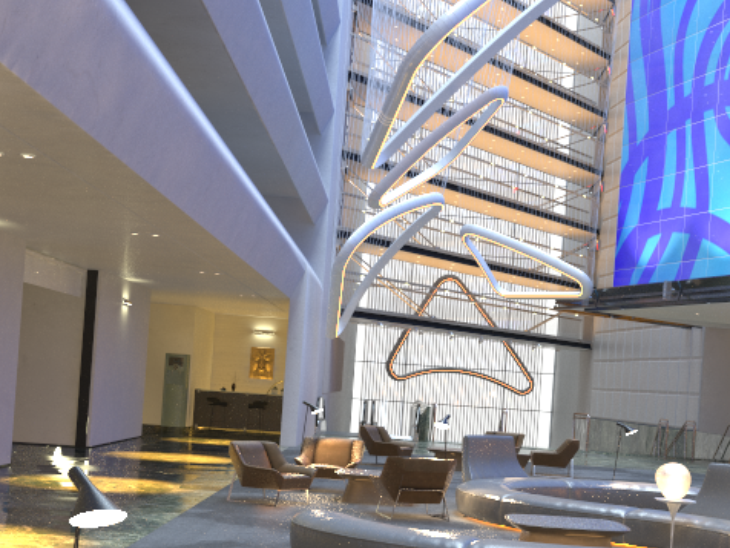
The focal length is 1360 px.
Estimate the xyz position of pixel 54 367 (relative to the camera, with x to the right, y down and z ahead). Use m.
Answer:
(-5.99, 1.82, 26.54)

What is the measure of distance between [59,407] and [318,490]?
8.54 meters

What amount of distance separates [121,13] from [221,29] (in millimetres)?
7539

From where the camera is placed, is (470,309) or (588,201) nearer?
(470,309)

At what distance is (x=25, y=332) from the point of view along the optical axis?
2660 centimetres

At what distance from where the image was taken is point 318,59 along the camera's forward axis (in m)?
32.6

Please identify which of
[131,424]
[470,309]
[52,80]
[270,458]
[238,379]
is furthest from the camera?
[470,309]

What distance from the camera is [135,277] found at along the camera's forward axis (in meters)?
28.2

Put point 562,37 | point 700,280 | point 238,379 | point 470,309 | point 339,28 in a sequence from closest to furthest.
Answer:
point 700,280 → point 339,28 → point 238,379 → point 470,309 → point 562,37

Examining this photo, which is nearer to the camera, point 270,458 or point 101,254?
point 270,458

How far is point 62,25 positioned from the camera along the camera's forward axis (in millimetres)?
9286

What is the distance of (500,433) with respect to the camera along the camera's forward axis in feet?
93.7

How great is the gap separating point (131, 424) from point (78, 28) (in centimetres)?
2170

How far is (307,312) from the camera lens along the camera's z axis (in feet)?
108

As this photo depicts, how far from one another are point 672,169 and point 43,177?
27.5m

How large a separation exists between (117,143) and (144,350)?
2012 cm

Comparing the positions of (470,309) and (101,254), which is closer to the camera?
(101,254)

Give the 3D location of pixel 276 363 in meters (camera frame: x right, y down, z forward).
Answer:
(-2.79, 2.84, 43.29)

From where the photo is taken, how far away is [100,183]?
1398 cm

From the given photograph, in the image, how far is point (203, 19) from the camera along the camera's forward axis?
2022cm

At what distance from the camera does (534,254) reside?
126 feet

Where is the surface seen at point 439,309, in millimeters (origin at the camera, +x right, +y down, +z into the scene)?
(2730, 1302, 49689)

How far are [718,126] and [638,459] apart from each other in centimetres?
922
